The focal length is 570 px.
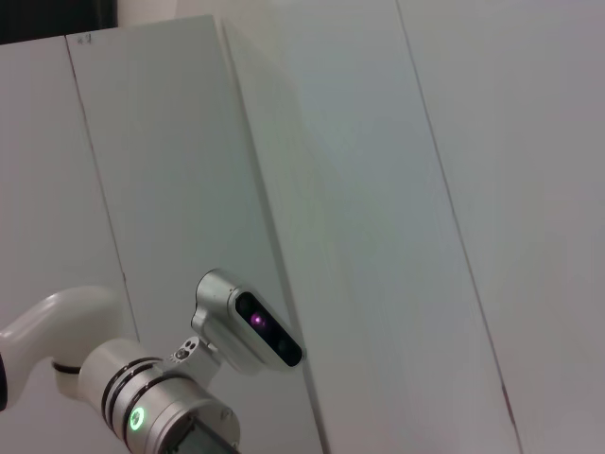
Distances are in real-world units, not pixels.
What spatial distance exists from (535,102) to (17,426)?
1335mm

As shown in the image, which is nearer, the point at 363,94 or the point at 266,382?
the point at 363,94

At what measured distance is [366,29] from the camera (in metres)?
0.678

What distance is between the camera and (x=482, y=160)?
1.765ft

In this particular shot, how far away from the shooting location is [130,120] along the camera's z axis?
1404 millimetres

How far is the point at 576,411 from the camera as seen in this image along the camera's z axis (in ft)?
1.668

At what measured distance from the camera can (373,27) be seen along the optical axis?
2.169 feet

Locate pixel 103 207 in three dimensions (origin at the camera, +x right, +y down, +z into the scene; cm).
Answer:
(-49.1, -5.4, 138.1)

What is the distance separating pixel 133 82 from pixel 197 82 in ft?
0.498

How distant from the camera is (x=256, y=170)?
4.681 ft

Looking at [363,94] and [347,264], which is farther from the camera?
[347,264]

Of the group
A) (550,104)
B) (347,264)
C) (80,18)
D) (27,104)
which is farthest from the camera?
(80,18)

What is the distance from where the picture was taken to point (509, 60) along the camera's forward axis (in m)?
0.465

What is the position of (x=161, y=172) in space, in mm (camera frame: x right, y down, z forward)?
(-361, -140, 1406)

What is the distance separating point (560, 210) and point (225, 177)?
105.4 centimetres

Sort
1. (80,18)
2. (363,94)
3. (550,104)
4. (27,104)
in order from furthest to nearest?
(80,18) > (27,104) > (363,94) > (550,104)

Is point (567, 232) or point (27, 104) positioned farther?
point (27, 104)

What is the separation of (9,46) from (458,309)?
4.118 feet

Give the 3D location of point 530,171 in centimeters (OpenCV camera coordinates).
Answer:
(18.5, -4.8, 48.0)

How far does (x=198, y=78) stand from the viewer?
1435 mm

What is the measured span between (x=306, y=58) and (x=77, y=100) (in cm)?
75.5

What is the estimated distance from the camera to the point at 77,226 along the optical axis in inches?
53.89

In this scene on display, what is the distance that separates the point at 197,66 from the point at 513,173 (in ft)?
3.615
